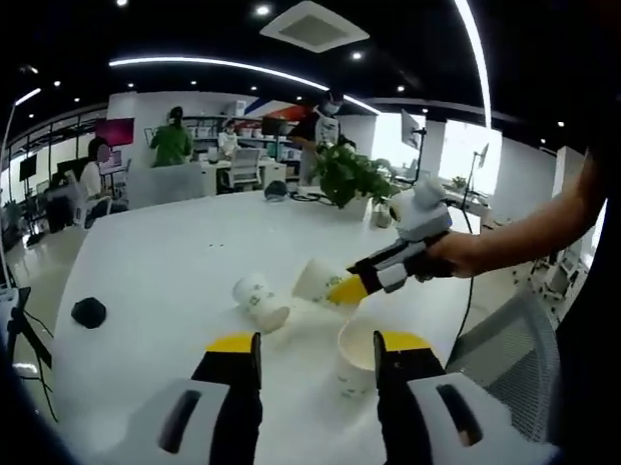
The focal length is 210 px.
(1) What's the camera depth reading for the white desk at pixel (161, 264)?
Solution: 44.8 cm
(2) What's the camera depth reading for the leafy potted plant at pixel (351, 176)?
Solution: 78.8 cm
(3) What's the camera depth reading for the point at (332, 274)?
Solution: 27.5 cm
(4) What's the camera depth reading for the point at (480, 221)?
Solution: 127.4 cm
